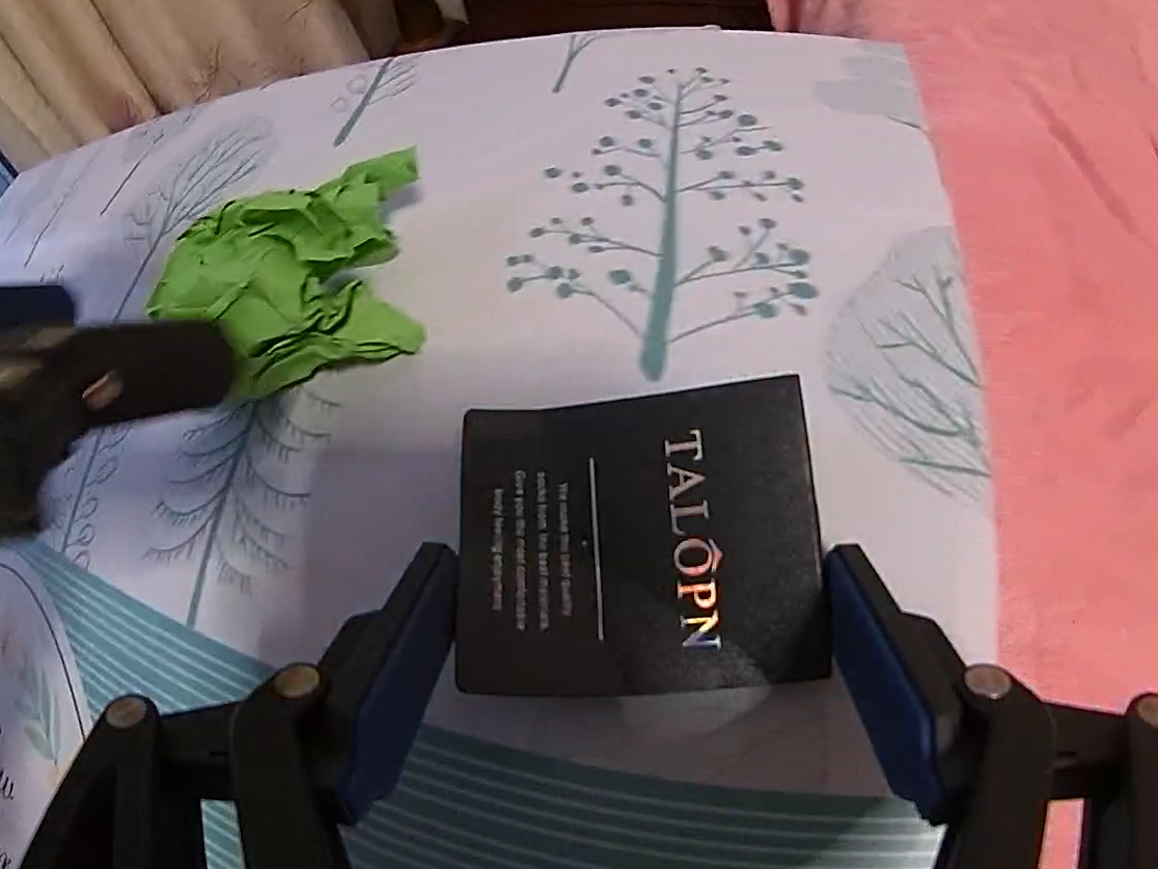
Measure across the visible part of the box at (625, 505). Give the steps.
Real size ~ 6.0 cm
Endpoints: (614, 400), (647, 696)
Size in pixels = sqrt((647 - 614)**2 + (696 - 400)**2) = 298 px
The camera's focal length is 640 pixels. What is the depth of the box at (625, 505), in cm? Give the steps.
Depth = focal length * real size / size in pixels = 640 * 6.0 / 298 = 12.9 cm
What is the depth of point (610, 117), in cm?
20.9
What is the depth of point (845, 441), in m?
0.142
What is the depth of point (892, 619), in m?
0.092
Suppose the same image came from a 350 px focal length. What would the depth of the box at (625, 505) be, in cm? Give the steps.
Depth = focal length * real size / size in pixels = 350 * 6.0 / 298 = 7.0 cm
